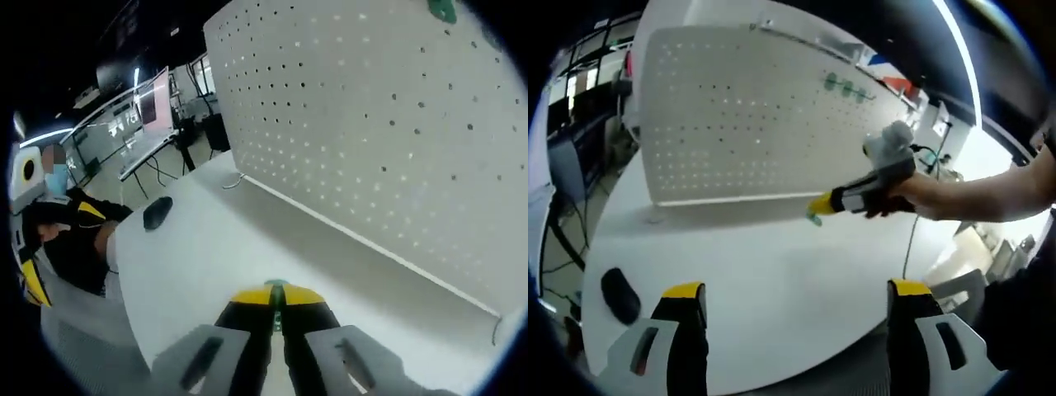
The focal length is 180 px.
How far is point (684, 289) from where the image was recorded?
8.1 centimetres

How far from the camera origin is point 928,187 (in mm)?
188

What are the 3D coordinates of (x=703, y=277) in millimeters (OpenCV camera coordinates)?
(-149, 125, 242)

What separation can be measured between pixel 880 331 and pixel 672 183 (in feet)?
1.645

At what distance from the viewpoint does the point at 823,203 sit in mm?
272

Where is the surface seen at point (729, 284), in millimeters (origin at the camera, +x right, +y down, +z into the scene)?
(-106, 134, 249)

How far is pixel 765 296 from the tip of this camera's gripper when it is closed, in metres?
0.168

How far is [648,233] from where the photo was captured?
10.15 inches

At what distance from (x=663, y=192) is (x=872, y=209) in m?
0.412

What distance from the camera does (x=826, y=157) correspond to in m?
0.451

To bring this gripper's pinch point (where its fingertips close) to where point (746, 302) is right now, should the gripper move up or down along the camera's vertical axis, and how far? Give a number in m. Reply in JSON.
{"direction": "down", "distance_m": 0.106}

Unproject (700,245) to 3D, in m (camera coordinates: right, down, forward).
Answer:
(-0.177, 0.082, 0.287)

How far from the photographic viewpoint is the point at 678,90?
0.661ft

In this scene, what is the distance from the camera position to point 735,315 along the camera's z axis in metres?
0.210

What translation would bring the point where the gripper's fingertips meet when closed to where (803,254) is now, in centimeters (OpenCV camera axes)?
(1.9, 5.4, 21.8)

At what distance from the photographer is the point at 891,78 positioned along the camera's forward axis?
114.93 inches

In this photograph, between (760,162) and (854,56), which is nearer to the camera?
(760,162)

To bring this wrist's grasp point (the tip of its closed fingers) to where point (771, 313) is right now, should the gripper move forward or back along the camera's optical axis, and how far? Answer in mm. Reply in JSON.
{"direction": "forward", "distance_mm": 104}

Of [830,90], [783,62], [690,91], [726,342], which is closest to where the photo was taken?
[726,342]

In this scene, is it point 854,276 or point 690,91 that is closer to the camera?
point 690,91

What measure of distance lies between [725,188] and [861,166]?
421mm

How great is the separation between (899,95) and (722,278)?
4131mm

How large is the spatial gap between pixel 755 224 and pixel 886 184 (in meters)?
0.271

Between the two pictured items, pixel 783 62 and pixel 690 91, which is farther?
pixel 783 62

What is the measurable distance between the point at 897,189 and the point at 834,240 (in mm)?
217

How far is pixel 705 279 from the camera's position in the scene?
240 mm

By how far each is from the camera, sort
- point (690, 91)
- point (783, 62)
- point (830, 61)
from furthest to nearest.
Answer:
point (830, 61), point (783, 62), point (690, 91)
